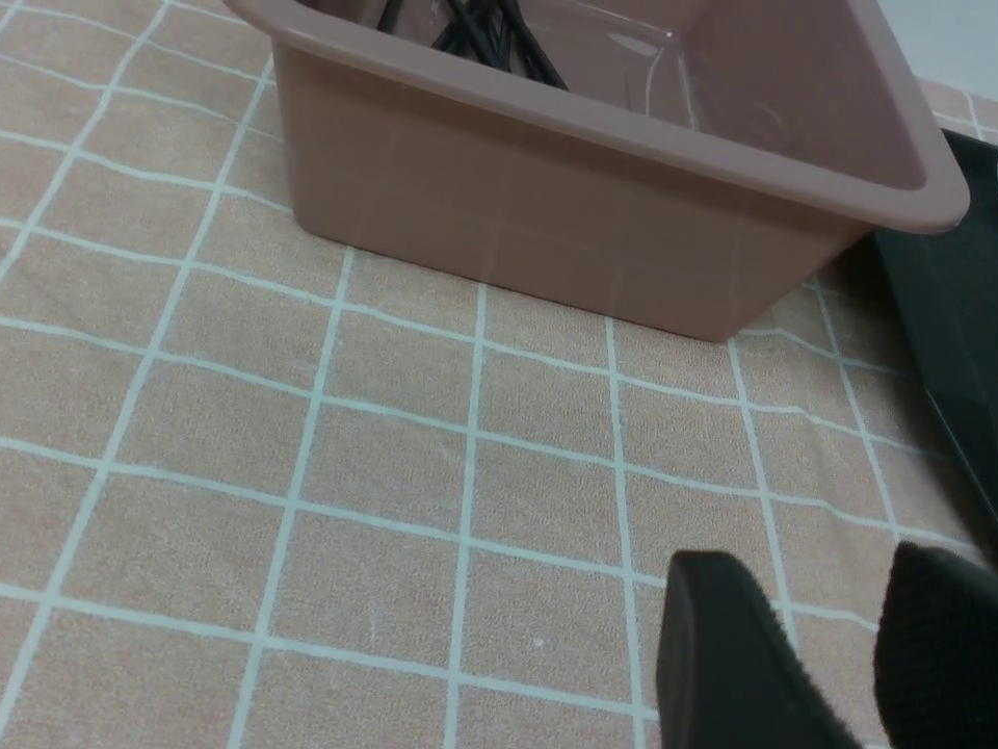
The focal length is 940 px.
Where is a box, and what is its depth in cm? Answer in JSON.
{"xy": [560, 228], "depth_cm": 27.8}
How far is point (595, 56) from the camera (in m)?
0.446
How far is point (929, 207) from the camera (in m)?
0.250
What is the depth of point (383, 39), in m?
0.230
